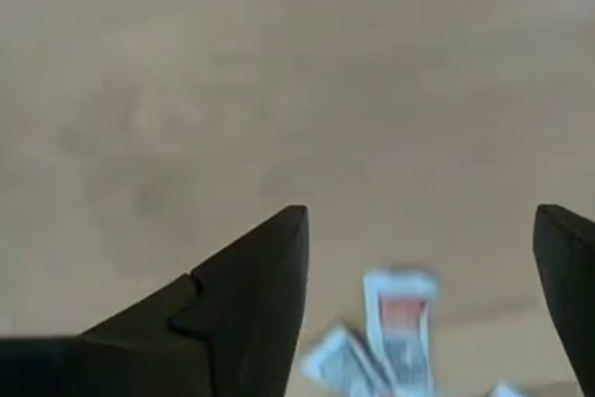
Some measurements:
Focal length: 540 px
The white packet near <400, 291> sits 113 mm from the gripper's fingertips.
